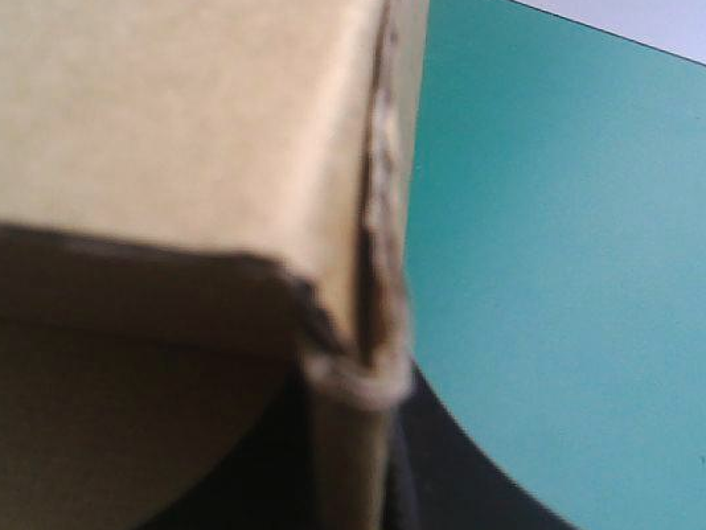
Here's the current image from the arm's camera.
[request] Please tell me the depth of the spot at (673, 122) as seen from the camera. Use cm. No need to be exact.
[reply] Around 32 centimeters
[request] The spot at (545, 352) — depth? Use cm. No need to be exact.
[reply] Around 25 centimeters
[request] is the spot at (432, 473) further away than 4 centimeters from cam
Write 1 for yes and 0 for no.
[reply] 1
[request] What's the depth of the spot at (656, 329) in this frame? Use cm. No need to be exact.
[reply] Around 26 centimeters
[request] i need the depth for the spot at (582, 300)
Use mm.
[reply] Around 264 millimeters
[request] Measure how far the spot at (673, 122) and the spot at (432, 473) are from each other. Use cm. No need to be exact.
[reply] Around 30 centimeters
